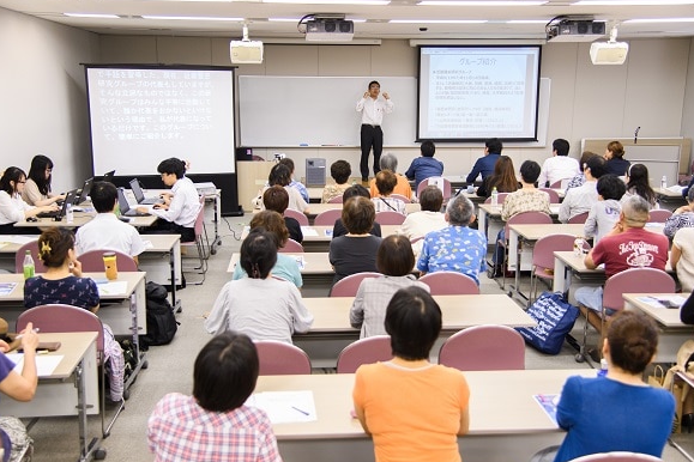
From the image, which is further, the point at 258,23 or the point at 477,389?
the point at 258,23

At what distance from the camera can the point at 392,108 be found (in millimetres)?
11853

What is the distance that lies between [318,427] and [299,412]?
142 mm

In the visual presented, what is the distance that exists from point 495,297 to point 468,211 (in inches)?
28.5

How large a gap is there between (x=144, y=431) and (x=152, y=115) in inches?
282

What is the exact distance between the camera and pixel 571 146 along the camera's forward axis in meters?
12.4

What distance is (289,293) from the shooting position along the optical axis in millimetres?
3381

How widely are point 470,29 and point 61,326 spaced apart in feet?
28.3

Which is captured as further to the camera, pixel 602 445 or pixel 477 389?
pixel 477 389

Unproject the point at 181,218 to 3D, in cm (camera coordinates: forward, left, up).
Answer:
(717, 177, 13)

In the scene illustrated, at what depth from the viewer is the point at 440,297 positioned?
4111 millimetres

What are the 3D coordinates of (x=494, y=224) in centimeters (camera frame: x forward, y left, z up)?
(756, -167, 7)

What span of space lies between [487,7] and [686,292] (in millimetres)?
4466

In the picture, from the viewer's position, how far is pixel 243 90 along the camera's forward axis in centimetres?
1174

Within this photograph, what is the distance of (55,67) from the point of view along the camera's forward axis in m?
9.44

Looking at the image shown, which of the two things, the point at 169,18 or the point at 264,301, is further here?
the point at 169,18

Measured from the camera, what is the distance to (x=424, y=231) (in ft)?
17.6

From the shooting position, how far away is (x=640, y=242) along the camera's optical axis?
4760 millimetres

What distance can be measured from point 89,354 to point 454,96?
9.54m

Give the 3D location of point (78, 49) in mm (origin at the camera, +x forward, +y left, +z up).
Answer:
(10454, 4186, 2831)

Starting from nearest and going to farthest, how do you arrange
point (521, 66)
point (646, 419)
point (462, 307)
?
point (646, 419), point (462, 307), point (521, 66)

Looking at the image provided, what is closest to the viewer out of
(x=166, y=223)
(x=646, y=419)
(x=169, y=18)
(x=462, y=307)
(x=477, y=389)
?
(x=646, y=419)

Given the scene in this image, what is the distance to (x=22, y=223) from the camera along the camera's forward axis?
661 centimetres
